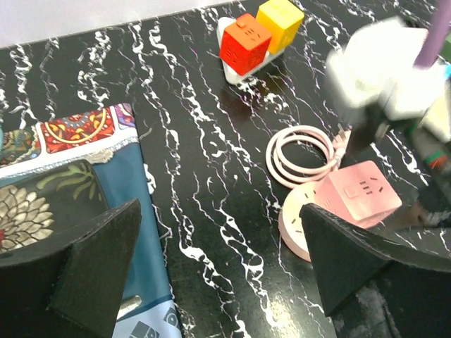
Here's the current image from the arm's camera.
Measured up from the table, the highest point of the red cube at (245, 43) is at 0.097 m.
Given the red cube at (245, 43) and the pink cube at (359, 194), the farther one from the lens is the red cube.
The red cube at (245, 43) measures 0.080 m across.
